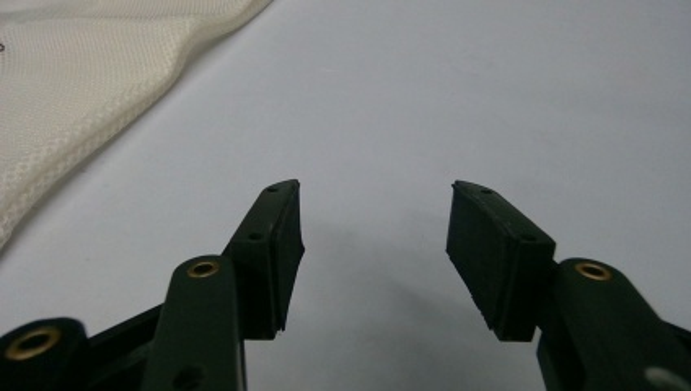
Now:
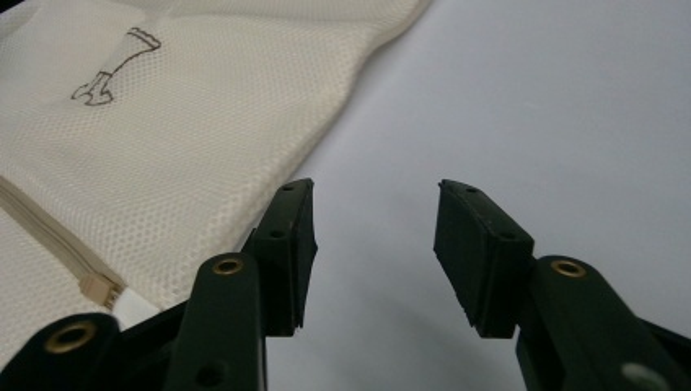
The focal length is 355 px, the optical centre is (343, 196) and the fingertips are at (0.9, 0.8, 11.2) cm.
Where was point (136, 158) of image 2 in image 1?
out of view
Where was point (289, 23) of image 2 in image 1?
[128, 21]
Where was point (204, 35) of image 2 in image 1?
[50, 37]
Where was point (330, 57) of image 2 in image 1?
[156, 43]
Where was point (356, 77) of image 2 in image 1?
[183, 60]
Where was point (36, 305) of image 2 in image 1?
out of view
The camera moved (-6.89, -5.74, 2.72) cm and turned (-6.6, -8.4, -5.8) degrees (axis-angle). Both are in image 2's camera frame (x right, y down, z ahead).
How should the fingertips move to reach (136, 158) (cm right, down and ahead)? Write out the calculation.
In image 1: out of view, so can't triangulate
Estimated depth ≈ 20.6 cm
Right of the camera ≈ -12.2 cm
Down from the camera ≈ -2.2 cm
Offset = (right, down, depth) − fingertips = (-12.2, -2.2, 20.6) − (0.9, 0.8, 11.2) = (-13.1, -3.0, 9.4) cm
Between the fingers? no
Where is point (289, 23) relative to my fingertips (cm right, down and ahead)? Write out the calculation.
In image 1: (128, 21)
Lens distortion: small
Corrected for the turn = (128, 21) rotated by (6.6, 8.4, 5.8) degrees = (202, -37)
Shift in x = 202 − 289 = -87 px
Pixels from centre = 202 − 343 = -141 px
Depth = (focal length × move right − pixels from centre × move ahead) / shift = (355 × (-6.89) − (-141) × 2.72) / (-87) = (-2445.95 − (-383.52)) / (-87) = -2062.43 / (-87) = 23.7 cm
Right of the camera = (x − centre x) × depth / focal length = (289 − 343) × 23.7 / 355 = -3.6 cm
Down from the camera = (y − centre y) × depth / focal length = (23 − 196) × 23.7 / 355 = -11.5 cm
Offset = (right, down, depth) − fingertips = (-3.6, -11.5, 23.7) − (0.9, 0.8, 11.2) = (-4.5, -12.3, 12.5) cm
Between the fingers? no
